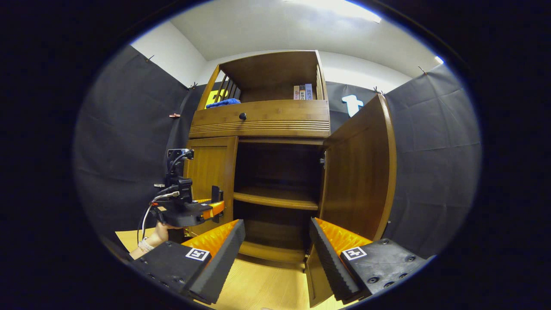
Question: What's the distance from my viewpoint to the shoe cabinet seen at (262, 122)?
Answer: It's about 44.7 cm away.

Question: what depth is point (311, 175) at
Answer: The depth is 75.3 cm.

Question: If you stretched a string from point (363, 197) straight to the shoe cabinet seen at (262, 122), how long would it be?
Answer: approx 39.1 cm

